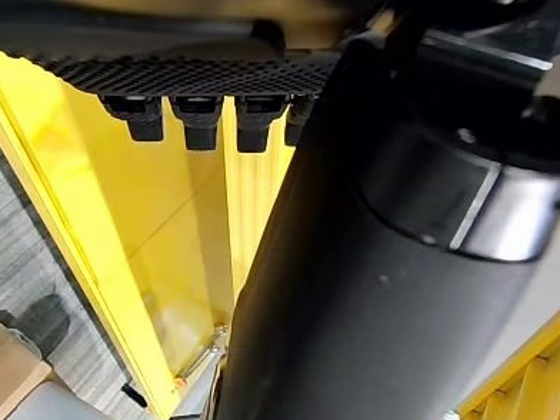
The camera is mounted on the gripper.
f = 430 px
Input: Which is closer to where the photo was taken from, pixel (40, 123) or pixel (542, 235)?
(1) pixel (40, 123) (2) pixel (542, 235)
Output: 2
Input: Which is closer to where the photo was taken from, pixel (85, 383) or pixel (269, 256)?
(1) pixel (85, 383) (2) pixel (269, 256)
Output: 2
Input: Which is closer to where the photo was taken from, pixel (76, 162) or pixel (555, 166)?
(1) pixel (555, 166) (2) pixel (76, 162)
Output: 1
